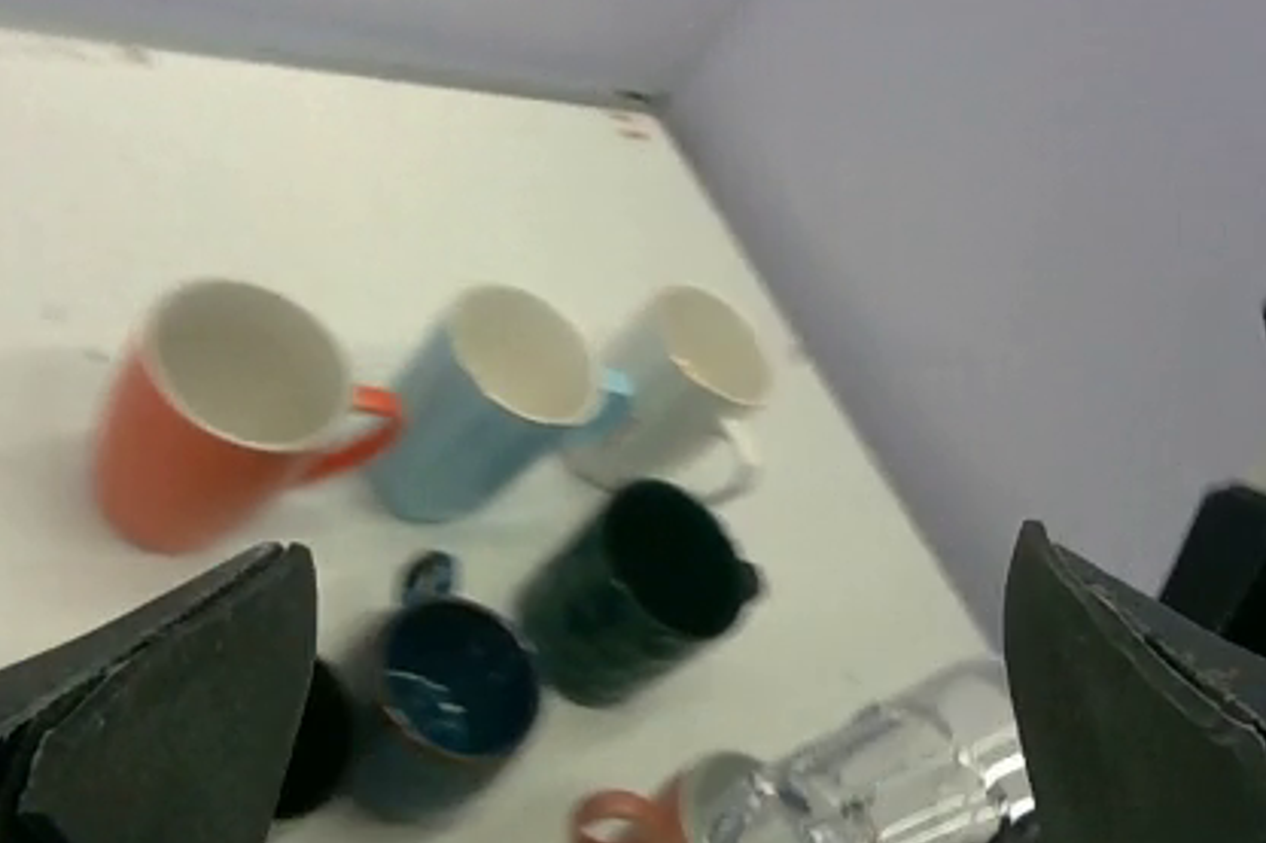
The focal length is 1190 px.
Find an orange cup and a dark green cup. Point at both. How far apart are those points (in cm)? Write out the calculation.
Orange cup: pixel (229, 400), depth: about 48.6 cm
Dark green cup: pixel (622, 607), depth: about 53.9 cm
Offset in the image plane: about 18.3 cm
Depth offset = 53.9 - 48.6 = 5.3 cm
Total distance = sqrt(offset in the image plane^2 + depth offset^2) = sqrt(18.3^2 + 5.3^2) = 19.1 cm
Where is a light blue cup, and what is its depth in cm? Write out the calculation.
Location: (500, 388)
Opposite edges: (388, 450), (581, 335)
Apparent span = sqrt((581 - 388)^2 + (450 - 335)^2) = 225 px
True span: about 10.6 cm
Depth = focal length * true span / apparent span = 1190 * 10.6 / 225 = 56.1 cm
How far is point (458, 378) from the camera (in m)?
0.516
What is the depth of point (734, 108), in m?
1.014
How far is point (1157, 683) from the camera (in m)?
0.097
